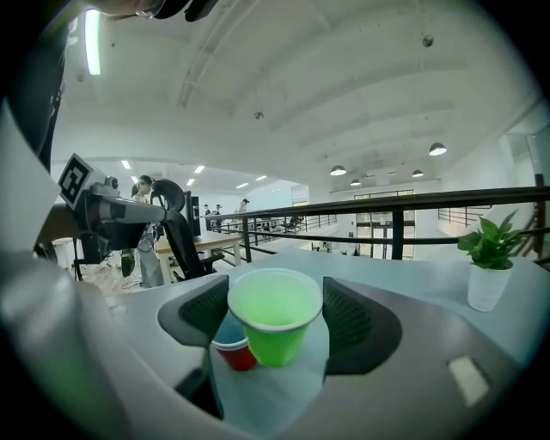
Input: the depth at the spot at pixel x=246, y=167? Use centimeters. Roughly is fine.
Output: ~358 cm
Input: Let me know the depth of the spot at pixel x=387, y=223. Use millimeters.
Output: ~5998 mm
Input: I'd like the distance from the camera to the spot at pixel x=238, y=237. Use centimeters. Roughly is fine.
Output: ~131 cm
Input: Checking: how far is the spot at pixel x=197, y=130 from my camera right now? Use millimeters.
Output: ~2381 mm
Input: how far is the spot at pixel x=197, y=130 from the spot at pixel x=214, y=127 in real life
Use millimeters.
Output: ~445 mm
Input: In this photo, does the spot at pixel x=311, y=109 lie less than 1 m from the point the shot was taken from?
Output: no
